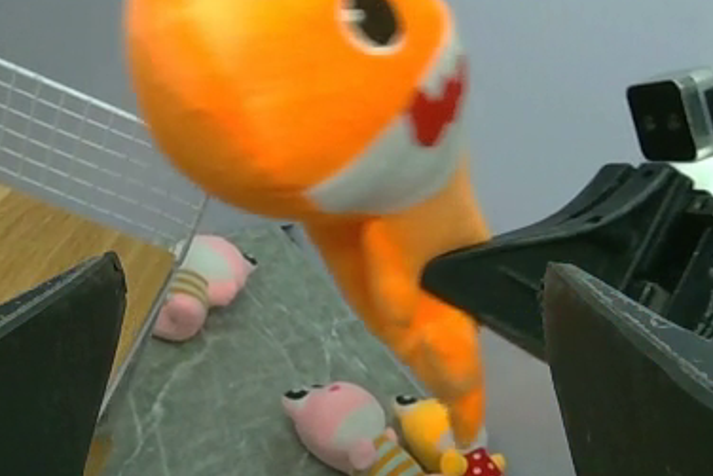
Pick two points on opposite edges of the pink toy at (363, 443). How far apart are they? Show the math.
True size: about 7.5 cm
Edge pixels: (336, 467), (386, 423)
Apparent size = sqrt((386 - 336)^2 + (467 - 423)^2) = 67 px
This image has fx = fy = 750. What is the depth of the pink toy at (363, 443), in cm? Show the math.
Distance from the camera = focal length * true size / apparent size = 750 * 7.5 / 67 = 84.0 cm
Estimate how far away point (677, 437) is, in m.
0.085
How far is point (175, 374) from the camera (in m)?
0.885
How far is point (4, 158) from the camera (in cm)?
39.4
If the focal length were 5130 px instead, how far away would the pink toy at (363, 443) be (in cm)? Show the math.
Distance from the camera = focal length * true size / apparent size = 5130 * 7.5 / 67 = 574.3 cm
